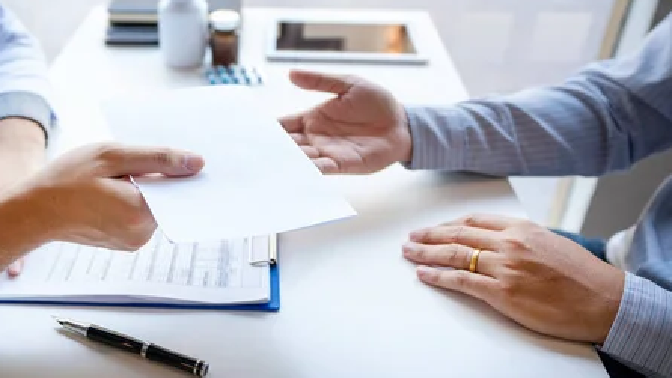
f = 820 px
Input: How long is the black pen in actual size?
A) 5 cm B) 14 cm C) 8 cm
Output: B
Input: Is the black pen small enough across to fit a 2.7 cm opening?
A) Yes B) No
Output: A
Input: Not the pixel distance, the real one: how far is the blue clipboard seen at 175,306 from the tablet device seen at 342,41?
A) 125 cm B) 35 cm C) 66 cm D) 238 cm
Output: C
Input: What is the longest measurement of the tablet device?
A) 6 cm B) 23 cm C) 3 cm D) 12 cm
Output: B
